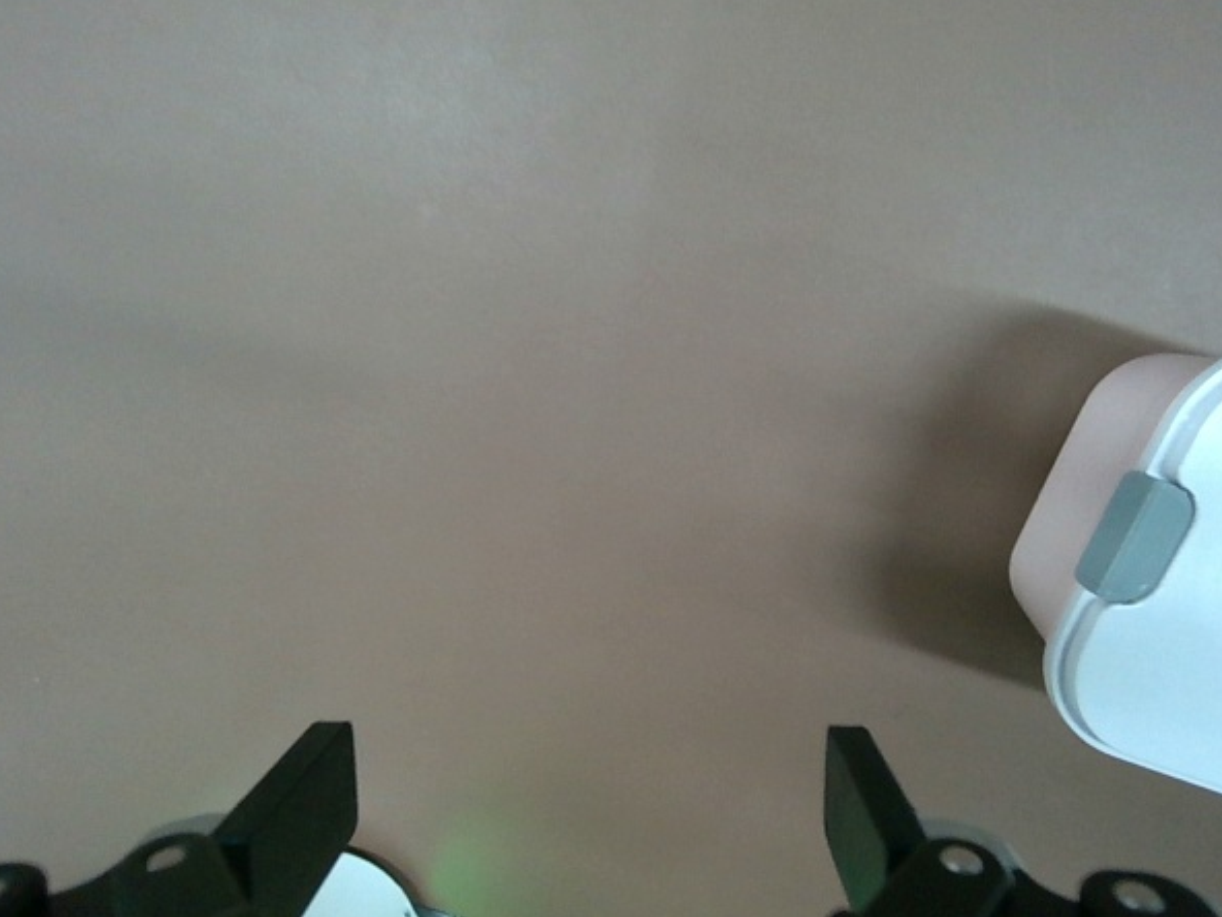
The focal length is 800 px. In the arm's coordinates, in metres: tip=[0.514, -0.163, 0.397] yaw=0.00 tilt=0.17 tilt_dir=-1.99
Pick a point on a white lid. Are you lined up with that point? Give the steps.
White lid: pixel (1167, 657)
Going straight down, the gripper lands at: (663, 416)
Offset right in the picture ≈ 0.269 m
Offset up in the picture ≈ -0.105 m
Picture right, in the arm's axes = (cos(yaw), sin(yaw)) = (cos(0.00), sin(0.00)) = (1.000, 0.000)
Picture up, in the arm's axes = (-sin(yaw), cos(yaw)) = (0.000, 1.000)
Move = offset right × picture right + offset up × picture up = 0.269 × (1.000, 0.000) + (-0.105) × (0.000, 1.000) = (0.269, -0.105) m
Target = tip + move = (0.514, -0.163) + (0.269, -0.105) = (0.783, -0.268) m
Length of the move = √(0.269² + (-0.105)²) = 0.289 m
Lined up (within 0.02 m)? 0.289 ≥ 0.02, so no
